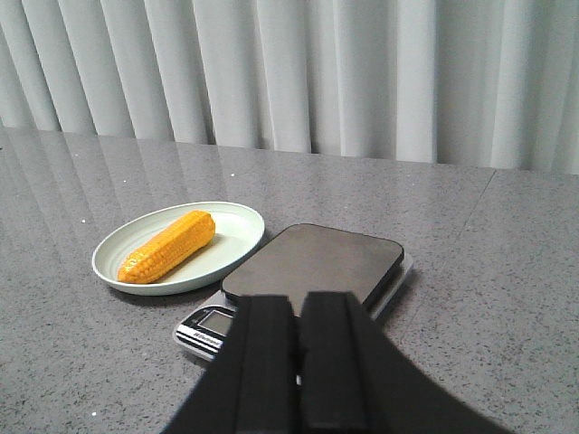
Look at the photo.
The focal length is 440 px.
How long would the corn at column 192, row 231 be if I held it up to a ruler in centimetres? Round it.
13 centimetres

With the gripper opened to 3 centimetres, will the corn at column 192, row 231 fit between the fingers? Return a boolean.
false

